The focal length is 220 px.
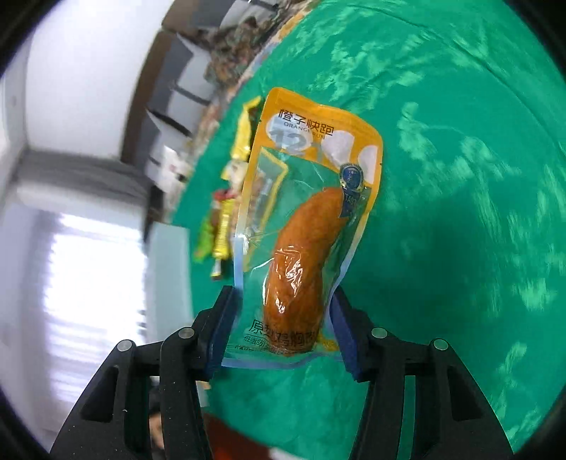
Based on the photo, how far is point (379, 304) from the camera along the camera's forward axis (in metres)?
0.145

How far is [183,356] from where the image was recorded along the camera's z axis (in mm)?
61

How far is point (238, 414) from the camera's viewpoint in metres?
0.266

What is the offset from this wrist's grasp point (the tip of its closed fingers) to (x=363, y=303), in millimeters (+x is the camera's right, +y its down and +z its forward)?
(64, 17, 27)

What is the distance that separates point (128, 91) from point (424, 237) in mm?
1903

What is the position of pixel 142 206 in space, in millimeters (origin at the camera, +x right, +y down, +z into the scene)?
(-1334, -261, 1802)

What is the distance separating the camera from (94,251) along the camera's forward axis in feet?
5.550

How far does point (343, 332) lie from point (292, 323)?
0.027 metres

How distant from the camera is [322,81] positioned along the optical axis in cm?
23.9

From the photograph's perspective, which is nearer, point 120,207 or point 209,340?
point 209,340

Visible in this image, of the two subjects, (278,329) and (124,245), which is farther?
(124,245)

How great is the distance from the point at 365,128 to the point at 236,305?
11.8 centimetres

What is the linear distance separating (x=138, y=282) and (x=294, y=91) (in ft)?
7.676

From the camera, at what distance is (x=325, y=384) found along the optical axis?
16.3 cm

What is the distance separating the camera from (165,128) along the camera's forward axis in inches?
51.52

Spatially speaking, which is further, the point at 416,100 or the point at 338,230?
the point at 416,100

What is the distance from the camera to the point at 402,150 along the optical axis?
0.146 meters

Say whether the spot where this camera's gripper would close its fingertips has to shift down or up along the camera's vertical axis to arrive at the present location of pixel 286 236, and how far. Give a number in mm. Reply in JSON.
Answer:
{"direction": "up", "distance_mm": 35}

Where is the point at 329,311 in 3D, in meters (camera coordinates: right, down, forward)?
(0.025, 0.039, 0.104)

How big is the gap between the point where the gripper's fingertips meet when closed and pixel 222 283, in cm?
26.4

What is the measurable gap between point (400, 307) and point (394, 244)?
4.6 centimetres

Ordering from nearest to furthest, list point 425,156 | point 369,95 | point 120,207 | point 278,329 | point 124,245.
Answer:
point 278,329 < point 425,156 < point 369,95 < point 120,207 < point 124,245

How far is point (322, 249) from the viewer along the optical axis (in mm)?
102

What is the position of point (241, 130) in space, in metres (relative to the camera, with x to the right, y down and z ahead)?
(-0.072, -0.192, 0.372)

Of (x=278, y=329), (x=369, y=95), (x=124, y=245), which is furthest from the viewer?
(x=124, y=245)

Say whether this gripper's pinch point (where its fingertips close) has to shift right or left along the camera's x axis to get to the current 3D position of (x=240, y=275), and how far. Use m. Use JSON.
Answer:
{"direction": "left", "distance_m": 0.021}

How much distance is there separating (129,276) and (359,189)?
244.2cm
